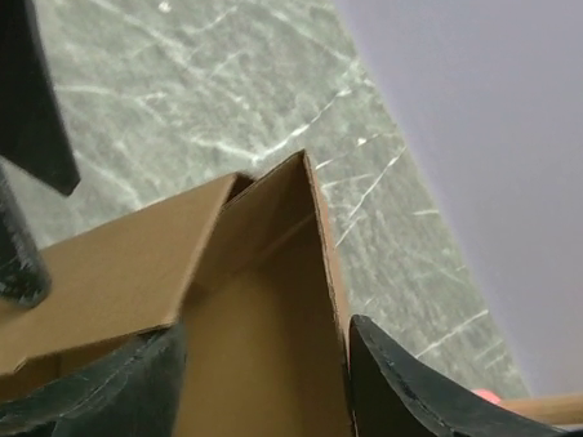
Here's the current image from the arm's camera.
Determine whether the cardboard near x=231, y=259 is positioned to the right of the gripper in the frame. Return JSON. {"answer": false}
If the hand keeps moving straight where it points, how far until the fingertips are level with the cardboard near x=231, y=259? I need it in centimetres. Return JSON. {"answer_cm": 3.7}
